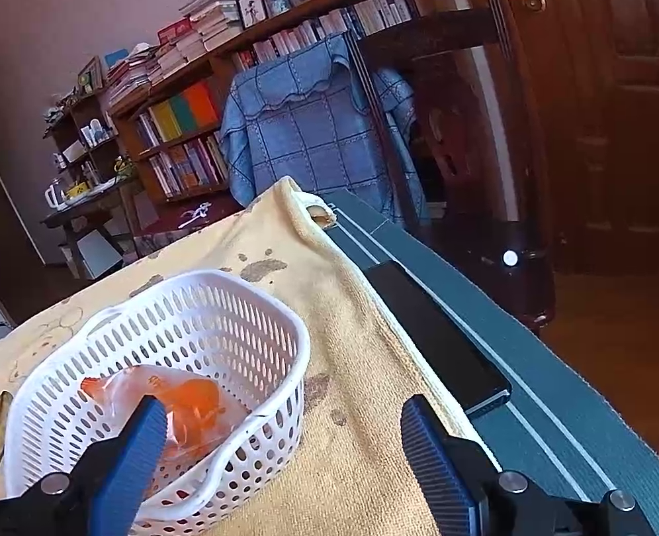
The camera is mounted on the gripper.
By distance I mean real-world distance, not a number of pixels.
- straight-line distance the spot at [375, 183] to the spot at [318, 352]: 35.0 inches
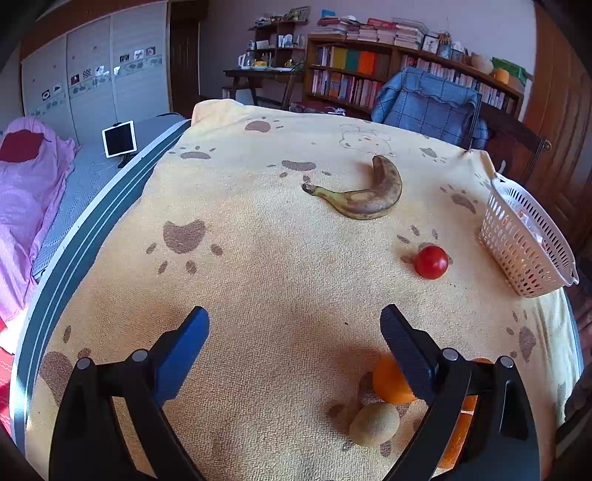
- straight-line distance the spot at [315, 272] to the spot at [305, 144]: 8.6 inches
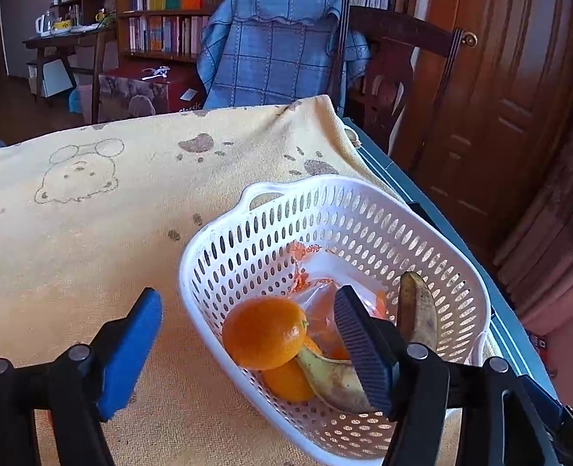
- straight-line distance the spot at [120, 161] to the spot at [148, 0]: 65.5 inches
